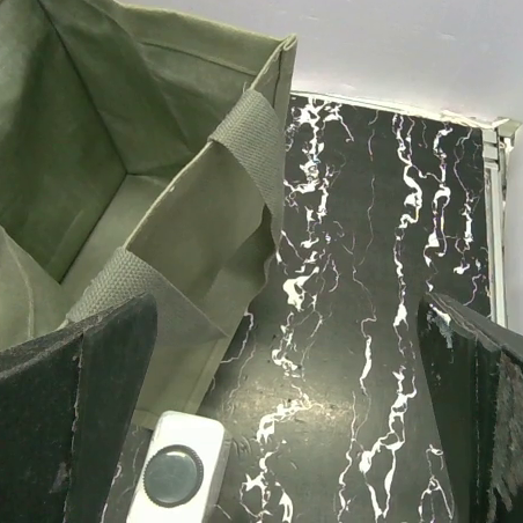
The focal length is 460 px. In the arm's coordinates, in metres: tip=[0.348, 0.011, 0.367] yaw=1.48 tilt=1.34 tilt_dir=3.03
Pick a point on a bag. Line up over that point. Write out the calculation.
Bag: at (115, 147)
Going straight down, the gripper lands at: (264, 418)
Offset right in the picture ~ -0.174 m
Offset up in the picture ~ 0.268 m
Picture right, in the arm's axes = (cos(yaw), sin(yaw)) = (cos(1.48), sin(1.48)) = (0.091, 0.996)
Picture up, in the arm's axes = (-sin(yaw), cos(yaw)) = (-0.996, 0.091)
Move = offset right * picture right + offset up * picture up = -0.174 * (0.091, 0.996) + 0.268 * (-0.996, 0.091) = (-0.283, -0.149) m
New position = tip + move = (0.348, 0.011) + (-0.283, -0.149) = (0.065, -0.138) m
Distance to move = sqrt((-0.283)**2 + (-0.149)**2) = 0.320 m
Lined up already (within 0.02 m)? 0.320 >= 0.02, so no
